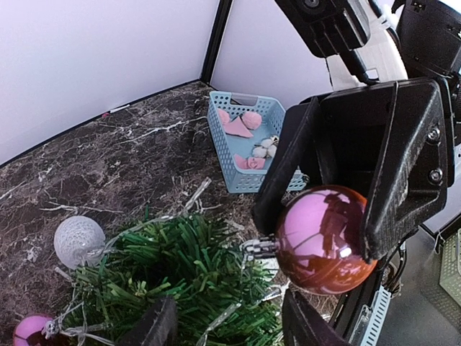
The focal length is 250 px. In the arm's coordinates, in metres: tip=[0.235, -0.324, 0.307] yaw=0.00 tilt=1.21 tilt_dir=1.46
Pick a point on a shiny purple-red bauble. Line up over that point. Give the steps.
Shiny purple-red bauble: at (319, 257)
Spot straight below the gripper: (212, 320)
Offset right in the picture ≈ 0.025 m
Offset up in the picture ≈ 0.010 m
Picture right, in the arm's axes = (cos(yaw), sin(yaw)) = (cos(0.00), sin(0.00)) = (1.000, 0.000)
Picture up, in the arm's axes = (-sin(yaw), cos(yaw)) = (0.000, 1.000)
Move = offset right * picture right + offset up * picture up = 0.025 * (1.000, 0.000) + 0.010 * (0.000, 1.000) = (0.025, 0.010) m
New position = tip + move = (0.235, -0.324) + (0.025, 0.010) = (0.260, -0.314) m
Distance to move = sqrt(0.025^2 + 0.010^2) = 0.027 m
Lined up before moving (within 0.02 m)? 0.027 >= 0.02, so no
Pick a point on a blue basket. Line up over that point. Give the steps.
Blue basket: at (240, 180)
Spot straight below the gripper: (212, 320)
Offset right in the picture ≈ 0.094 m
Offset up in the picture ≈ 0.308 m
Picture right, in the arm's axes = (cos(yaw), sin(yaw)) = (cos(0.00), sin(0.00)) = (1.000, 0.000)
Picture up, in the arm's axes = (-sin(yaw), cos(yaw)) = (0.000, 1.000)
Move = offset right * picture right + offset up * picture up = 0.094 * (1.000, 0.000) + 0.308 * (0.000, 1.000) = (0.094, 0.308) m
New position = tip + move = (0.235, -0.324) + (0.094, 0.308) = (0.329, -0.016) m
Distance to move = sqrt(0.094^2 + 0.308^2) = 0.322 m
Lined up before moving (within 0.02 m)? 0.322 >= 0.02, so no
